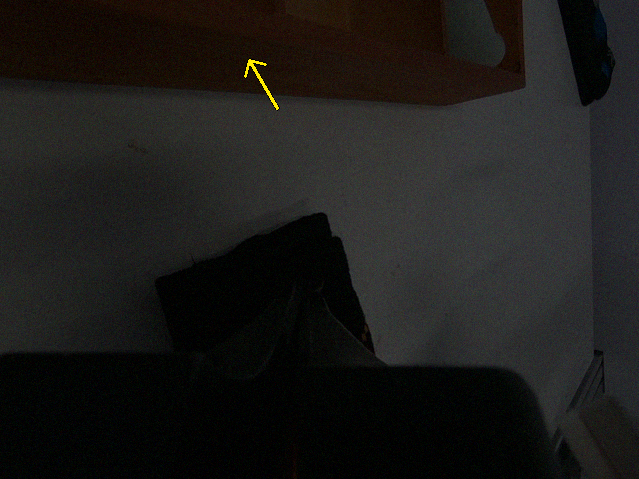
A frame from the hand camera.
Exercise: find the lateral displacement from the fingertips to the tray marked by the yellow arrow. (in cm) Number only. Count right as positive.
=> -1.3
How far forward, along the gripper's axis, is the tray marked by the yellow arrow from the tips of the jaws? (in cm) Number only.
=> 2.6
